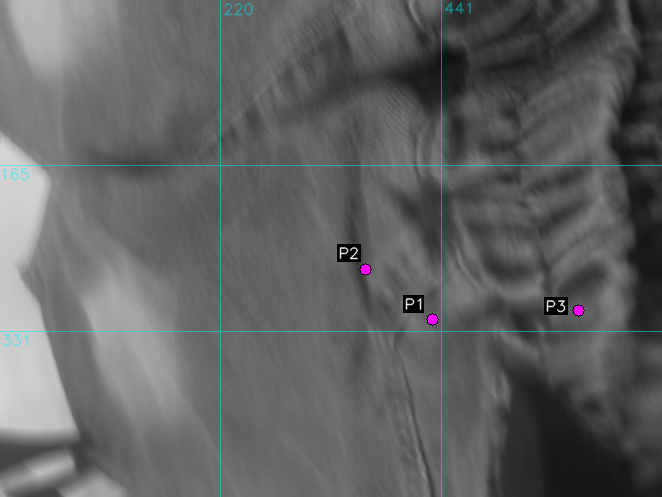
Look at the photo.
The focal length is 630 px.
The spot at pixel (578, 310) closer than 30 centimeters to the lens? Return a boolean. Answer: True
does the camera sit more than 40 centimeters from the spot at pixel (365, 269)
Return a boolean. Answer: False
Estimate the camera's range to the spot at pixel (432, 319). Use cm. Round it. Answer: Approximately 17 centimeters.
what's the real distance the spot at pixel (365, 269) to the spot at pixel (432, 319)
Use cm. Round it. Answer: Approximately 3 centimeters.
